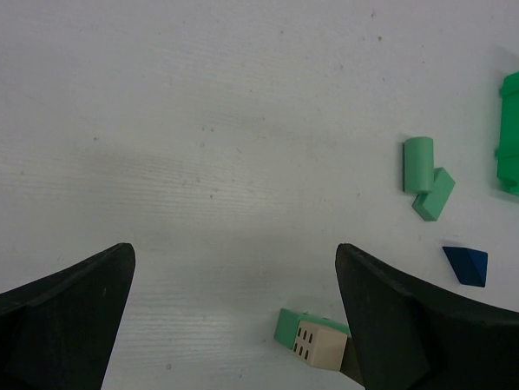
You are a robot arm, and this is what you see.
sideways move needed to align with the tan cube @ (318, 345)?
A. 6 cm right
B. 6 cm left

A.

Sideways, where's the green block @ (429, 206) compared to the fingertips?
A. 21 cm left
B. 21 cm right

B.

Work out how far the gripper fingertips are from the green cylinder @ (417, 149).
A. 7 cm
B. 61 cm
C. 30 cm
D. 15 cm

C.

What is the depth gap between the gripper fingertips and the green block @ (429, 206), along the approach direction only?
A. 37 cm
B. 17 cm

B.

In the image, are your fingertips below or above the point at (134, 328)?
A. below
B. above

B.

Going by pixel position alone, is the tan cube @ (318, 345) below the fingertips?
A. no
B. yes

B.

